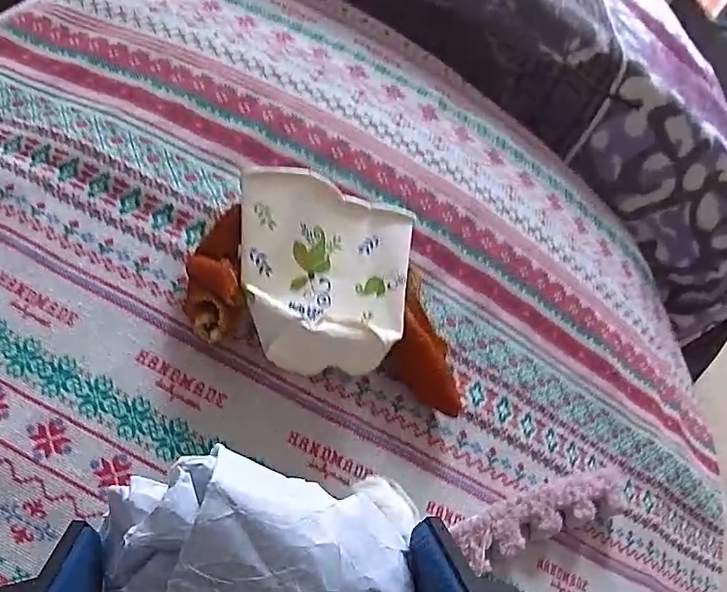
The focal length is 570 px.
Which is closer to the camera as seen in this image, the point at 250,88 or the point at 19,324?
the point at 19,324

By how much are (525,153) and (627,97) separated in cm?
15.3

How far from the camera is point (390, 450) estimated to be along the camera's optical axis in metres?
0.249

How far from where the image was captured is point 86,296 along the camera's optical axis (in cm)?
22.1

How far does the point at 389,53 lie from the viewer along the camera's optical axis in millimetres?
428

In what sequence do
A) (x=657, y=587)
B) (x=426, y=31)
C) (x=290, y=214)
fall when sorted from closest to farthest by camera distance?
(x=290, y=214)
(x=657, y=587)
(x=426, y=31)

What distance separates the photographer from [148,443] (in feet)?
0.663

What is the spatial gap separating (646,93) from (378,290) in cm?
40.7

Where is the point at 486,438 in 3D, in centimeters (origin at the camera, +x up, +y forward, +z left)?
(-6.9, 27.7, -6.3)

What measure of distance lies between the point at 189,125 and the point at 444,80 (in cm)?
23.6

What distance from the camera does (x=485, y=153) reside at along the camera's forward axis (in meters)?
0.404

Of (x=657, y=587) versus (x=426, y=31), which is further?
(x=426, y=31)

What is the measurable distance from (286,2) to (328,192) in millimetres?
246

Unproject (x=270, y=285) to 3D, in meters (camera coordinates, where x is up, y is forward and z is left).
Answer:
(0.005, 0.231, 0.038)

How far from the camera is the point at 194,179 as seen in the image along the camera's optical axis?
0.279 metres

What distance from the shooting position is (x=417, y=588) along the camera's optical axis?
0.337ft

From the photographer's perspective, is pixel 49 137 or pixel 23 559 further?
pixel 49 137

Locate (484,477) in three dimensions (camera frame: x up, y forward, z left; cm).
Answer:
(-8.6, 26.5, -6.1)

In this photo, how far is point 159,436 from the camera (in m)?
0.206

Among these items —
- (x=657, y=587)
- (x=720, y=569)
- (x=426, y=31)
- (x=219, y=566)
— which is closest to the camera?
(x=219, y=566)

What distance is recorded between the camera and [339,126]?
0.335m

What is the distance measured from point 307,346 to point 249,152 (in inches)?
5.02

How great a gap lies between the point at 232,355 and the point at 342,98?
0.651 feet
